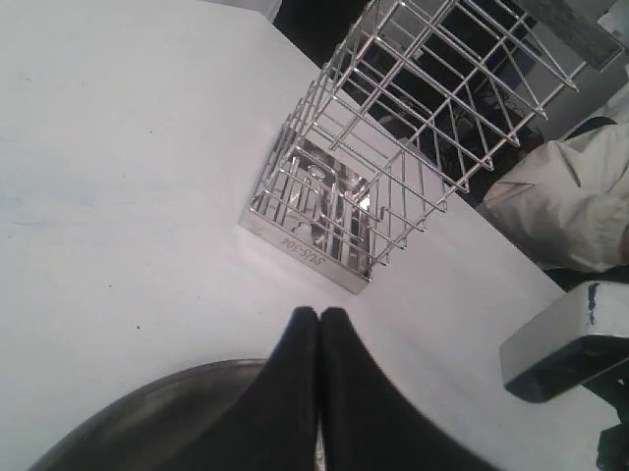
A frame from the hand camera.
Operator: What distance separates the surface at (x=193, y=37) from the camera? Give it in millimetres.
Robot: About 484 mm
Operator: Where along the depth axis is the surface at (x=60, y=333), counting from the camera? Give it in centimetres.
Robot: About 19.3 cm
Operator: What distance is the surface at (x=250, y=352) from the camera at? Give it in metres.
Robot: About 0.241 m
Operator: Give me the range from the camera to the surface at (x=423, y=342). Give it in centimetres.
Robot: About 33.9 cm
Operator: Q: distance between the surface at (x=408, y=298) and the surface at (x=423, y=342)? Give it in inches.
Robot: About 1.6 in
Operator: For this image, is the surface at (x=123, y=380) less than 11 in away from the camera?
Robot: Yes
